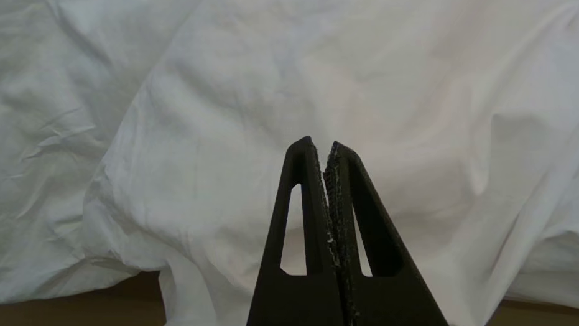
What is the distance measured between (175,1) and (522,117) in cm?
23.4

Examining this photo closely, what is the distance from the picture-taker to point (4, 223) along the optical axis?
388 millimetres

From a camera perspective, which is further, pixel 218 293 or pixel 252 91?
pixel 252 91

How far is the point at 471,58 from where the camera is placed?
251 mm

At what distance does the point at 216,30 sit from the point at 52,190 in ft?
0.83

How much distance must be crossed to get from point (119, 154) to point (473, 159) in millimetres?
220

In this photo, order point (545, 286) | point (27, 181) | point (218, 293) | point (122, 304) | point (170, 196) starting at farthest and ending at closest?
1. point (122, 304)
2. point (27, 181)
3. point (545, 286)
4. point (170, 196)
5. point (218, 293)

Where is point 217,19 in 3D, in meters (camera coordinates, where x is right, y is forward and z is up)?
(-0.043, 0.243, 0.085)

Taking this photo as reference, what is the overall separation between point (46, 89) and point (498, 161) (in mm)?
353

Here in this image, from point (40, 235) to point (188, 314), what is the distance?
266 millimetres

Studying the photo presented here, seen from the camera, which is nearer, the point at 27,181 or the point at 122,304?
the point at 27,181

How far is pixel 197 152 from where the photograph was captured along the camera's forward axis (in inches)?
8.88

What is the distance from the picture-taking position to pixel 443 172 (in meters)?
0.21

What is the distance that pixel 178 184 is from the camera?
0.729 feet

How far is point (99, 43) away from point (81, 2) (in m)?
0.04

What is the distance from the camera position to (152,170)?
237mm

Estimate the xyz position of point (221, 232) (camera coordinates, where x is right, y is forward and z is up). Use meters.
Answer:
(-0.032, 0.186, -0.032)

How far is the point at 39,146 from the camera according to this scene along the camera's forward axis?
0.37m

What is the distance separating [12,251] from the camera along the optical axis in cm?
39.7

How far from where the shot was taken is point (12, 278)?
40.2 centimetres

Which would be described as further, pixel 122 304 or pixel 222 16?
pixel 122 304

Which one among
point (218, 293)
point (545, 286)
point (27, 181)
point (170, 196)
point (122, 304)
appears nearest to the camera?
point (218, 293)

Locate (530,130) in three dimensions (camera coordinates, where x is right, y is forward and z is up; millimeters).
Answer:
(142, 236, 19)
